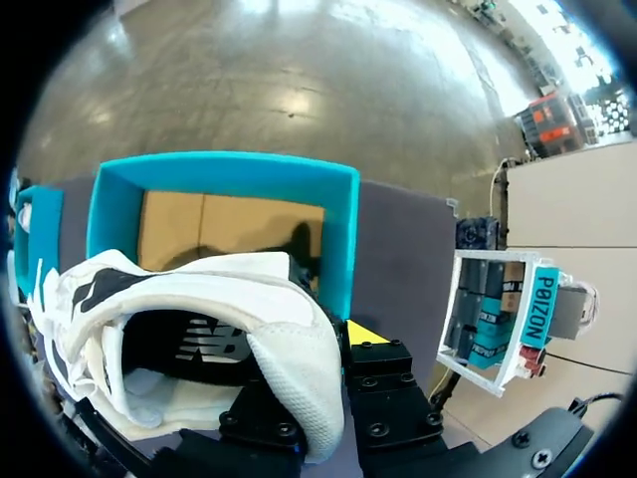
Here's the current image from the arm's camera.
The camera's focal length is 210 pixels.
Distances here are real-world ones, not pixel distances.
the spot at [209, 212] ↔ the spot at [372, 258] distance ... 30.3 cm
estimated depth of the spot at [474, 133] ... 154.0 cm
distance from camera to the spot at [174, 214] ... 28.7 cm
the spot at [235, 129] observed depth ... 102.0 cm
